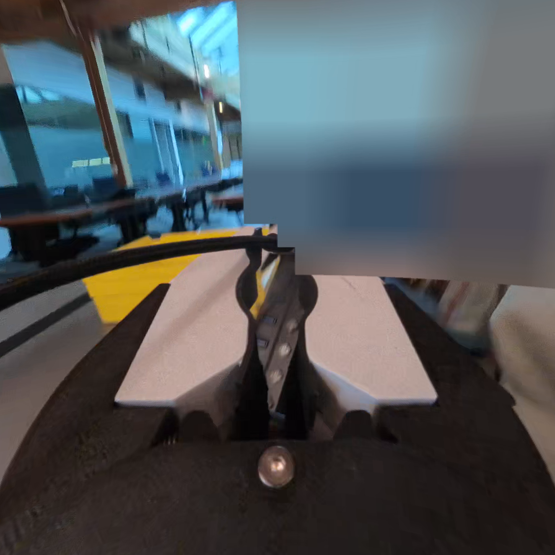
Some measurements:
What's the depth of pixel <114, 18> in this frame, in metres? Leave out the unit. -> 3.697
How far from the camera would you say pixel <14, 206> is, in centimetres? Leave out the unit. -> 256.5
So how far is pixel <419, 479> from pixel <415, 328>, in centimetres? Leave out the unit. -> 3.7
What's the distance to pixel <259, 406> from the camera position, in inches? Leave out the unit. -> 9.3
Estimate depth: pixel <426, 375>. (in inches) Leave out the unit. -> 2.7
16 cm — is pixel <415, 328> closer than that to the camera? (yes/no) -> Yes.
